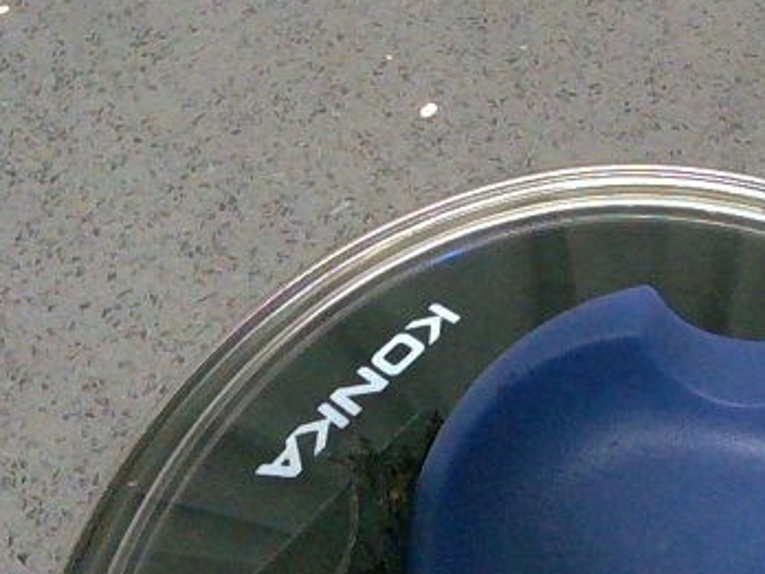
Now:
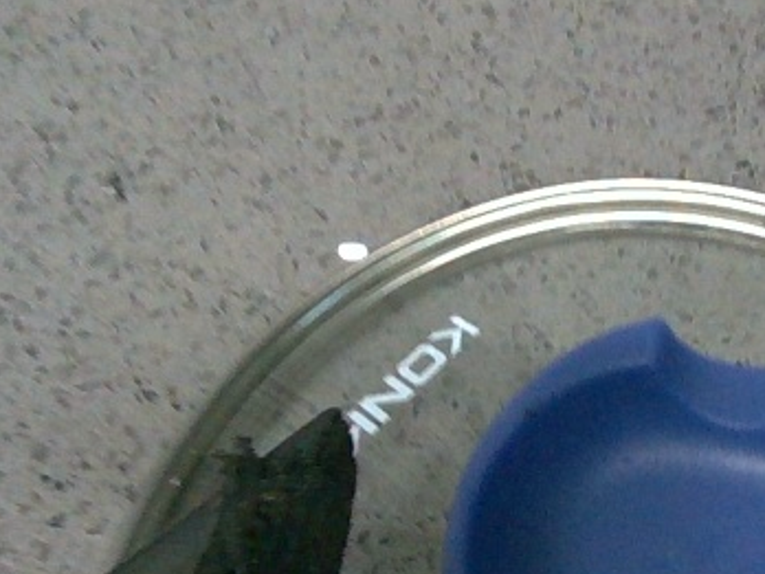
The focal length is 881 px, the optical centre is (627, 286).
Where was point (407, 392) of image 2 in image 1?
moved
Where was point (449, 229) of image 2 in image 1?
moved
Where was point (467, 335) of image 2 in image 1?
moved
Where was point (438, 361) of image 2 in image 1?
moved
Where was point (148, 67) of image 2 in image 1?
out of view
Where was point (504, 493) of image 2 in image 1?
on the gripper
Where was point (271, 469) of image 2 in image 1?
on the gripper
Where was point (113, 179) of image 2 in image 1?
out of view
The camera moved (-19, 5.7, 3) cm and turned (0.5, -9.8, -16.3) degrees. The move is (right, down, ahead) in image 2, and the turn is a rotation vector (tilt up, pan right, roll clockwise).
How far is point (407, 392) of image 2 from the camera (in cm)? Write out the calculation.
Same point in image 1: it moved, so can't triangulate
Estimated depth ≈ 15.3 cm
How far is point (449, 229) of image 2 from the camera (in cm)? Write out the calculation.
Same point in image 1: it moved, so can't triangulate
Estimated depth ≈ 16.6 cm
